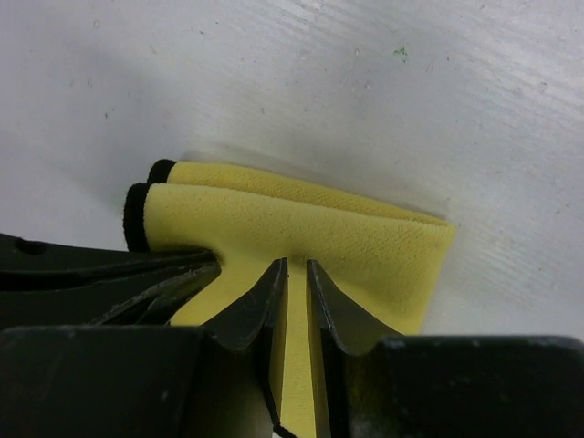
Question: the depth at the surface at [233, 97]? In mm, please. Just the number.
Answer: 172

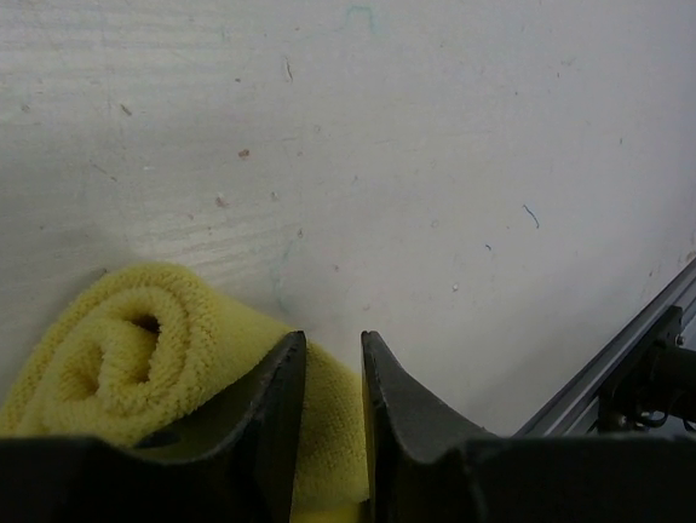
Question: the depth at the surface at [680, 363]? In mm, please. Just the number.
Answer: 403

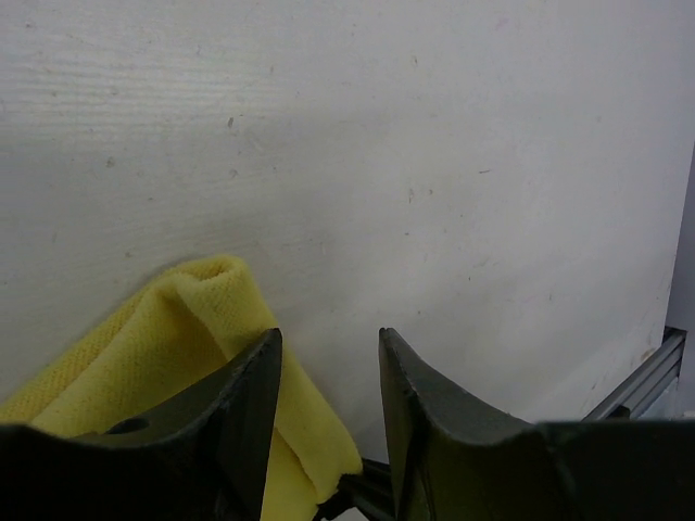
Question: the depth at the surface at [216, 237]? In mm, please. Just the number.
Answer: 163

